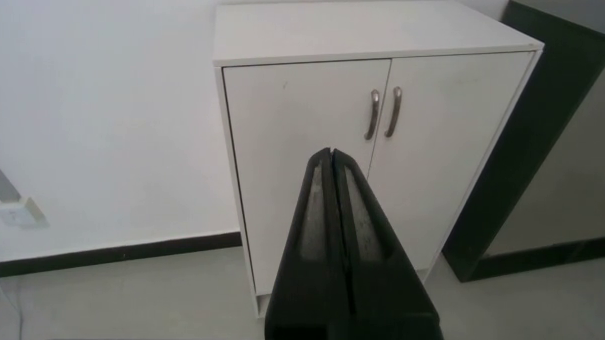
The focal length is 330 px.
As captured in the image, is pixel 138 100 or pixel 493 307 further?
pixel 493 307

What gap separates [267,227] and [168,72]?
1.243 feet

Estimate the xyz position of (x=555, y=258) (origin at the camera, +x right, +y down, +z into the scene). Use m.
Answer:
(0.817, 0.286, 1.043)

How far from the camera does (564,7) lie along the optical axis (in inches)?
26.44

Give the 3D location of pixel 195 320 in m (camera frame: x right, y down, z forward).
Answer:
(-0.297, 0.418, 0.906)

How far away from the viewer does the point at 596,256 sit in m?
1.102

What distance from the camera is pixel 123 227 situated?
93.7 centimetres

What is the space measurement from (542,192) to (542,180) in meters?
0.053

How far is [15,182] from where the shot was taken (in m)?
0.778

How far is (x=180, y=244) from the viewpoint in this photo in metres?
1.015

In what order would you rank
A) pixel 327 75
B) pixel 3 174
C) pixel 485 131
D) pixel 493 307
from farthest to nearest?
pixel 493 307
pixel 3 174
pixel 485 131
pixel 327 75

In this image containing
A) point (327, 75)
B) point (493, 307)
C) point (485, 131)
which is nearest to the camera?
point (327, 75)

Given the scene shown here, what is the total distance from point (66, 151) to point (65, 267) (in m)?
0.440

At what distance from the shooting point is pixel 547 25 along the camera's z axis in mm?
631

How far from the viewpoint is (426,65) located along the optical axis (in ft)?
1.575

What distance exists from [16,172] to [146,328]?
1.654 ft

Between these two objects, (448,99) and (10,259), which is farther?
(10,259)

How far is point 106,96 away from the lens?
690 mm

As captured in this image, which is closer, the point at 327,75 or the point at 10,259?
the point at 327,75

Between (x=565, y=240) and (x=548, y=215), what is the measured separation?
0.224m

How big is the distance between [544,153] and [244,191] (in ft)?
1.994

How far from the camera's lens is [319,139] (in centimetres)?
52.2

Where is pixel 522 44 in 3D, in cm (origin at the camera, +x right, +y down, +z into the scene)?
(33.4, -19.1, 49.5)
